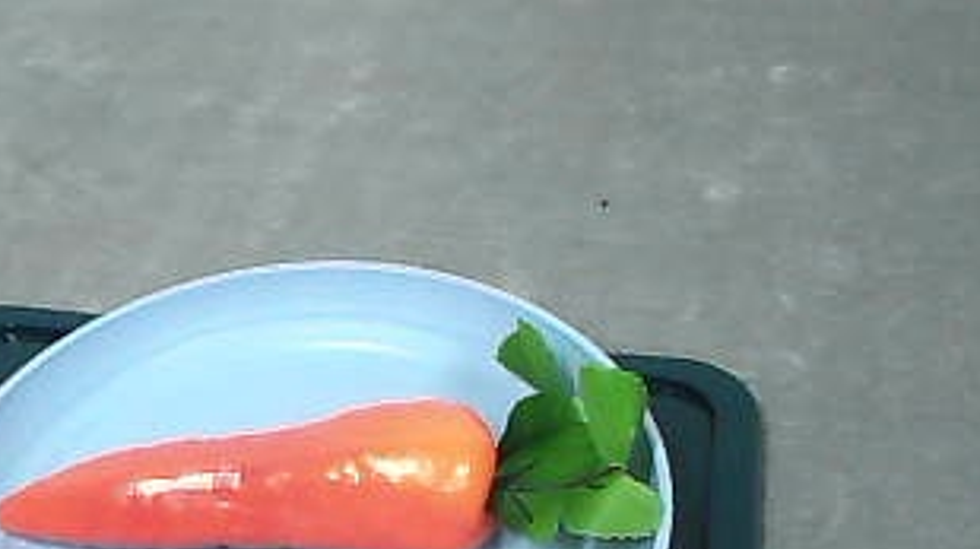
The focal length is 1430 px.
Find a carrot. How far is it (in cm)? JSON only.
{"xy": [385, 480], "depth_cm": 36.4}
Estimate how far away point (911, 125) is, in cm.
52.3
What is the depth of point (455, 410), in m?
0.371
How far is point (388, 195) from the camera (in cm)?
53.1
